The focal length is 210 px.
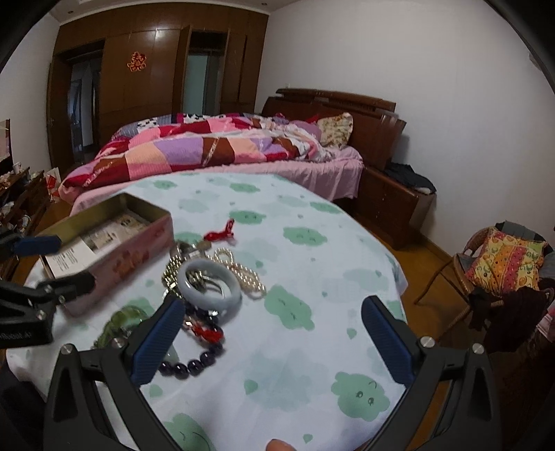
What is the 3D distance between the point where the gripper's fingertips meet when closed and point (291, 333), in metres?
0.092

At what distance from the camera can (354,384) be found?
5.77 inches

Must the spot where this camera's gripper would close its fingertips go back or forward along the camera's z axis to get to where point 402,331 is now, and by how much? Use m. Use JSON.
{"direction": "back", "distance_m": 0.060}

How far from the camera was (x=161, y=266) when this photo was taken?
25.4 cm

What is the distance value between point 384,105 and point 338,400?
1.974 m

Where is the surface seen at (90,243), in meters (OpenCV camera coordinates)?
(-0.291, 0.010, 0.250)

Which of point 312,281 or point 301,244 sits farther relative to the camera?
point 301,244

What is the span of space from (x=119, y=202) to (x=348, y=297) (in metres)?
0.408

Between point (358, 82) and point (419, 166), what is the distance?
3.458 ft

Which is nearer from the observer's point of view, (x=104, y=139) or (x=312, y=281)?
(x=312, y=281)

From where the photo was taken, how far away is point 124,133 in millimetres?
1347

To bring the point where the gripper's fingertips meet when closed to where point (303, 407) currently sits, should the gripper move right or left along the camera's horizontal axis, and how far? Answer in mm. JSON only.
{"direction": "right", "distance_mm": 25}

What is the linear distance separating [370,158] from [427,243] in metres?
0.871

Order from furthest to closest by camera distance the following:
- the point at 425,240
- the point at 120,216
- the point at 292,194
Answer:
the point at 425,240 > the point at 292,194 > the point at 120,216

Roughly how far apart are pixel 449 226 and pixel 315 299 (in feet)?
5.675

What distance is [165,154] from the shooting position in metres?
0.872

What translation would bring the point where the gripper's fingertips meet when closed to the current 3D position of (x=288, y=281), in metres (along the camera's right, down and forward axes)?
(0.020, 0.019, 0.130)

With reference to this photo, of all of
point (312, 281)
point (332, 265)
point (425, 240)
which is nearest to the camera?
point (312, 281)

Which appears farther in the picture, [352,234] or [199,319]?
[352,234]

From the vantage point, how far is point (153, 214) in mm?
305

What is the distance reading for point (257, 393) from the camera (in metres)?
0.137

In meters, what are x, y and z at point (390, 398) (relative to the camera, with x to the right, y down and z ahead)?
(0.110, 0.149, 0.129)

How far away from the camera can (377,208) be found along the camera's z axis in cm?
147.2

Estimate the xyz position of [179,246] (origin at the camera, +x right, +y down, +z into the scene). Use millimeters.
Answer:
(-118, 12, 257)

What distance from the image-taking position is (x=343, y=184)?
58.00 inches

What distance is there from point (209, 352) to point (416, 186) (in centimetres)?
160.8

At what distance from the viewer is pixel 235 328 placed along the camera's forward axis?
197mm
